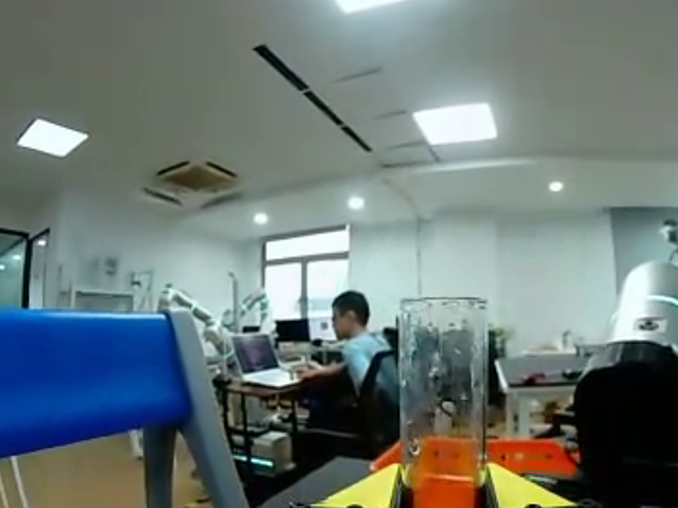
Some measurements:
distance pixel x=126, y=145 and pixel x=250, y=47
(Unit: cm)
About 174.4cm apart.

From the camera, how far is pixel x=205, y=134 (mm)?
Somewhere near 3302mm.

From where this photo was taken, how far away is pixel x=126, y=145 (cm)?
Roughly 329.2cm from the viewpoint.

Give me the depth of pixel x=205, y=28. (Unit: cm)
It's about 201.6cm away.

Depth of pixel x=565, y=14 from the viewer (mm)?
About 1732mm from the camera.

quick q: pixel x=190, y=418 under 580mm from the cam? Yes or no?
Yes

